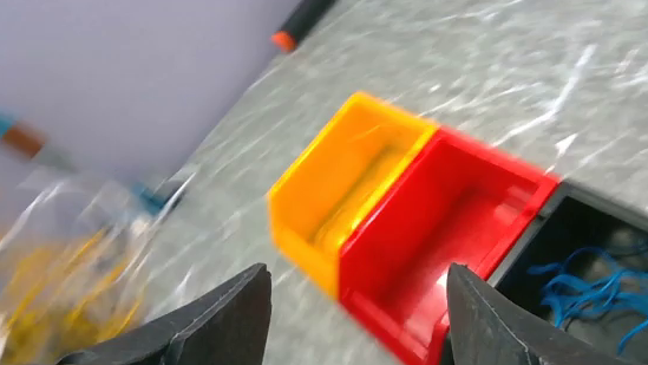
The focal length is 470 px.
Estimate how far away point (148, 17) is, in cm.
63.9
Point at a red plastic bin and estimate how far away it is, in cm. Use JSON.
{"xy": [466, 199], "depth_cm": 44.9}
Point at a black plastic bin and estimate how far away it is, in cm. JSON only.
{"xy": [576, 219], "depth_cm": 34.1}
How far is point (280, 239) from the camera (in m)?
0.486
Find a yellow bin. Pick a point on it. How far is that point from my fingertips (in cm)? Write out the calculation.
Where the fingertips would meet: pixel (358, 275), depth ≈ 14.9 cm
Yellow bin: pixel (338, 178), depth ≈ 50.7 cm
Ahead = object depth − fingertip depth = 50.7 − 14.9 = 35.8 cm
Right of the fingertips ≈ -3.5 cm
Down from the fingertips ≈ -6.0 cm
Straight-line distance = √(ahead² + right² + down²) = √(35.8² + (-3.5)² + (-6.0)²) = 36.5 cm
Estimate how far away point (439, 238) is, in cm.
44.3
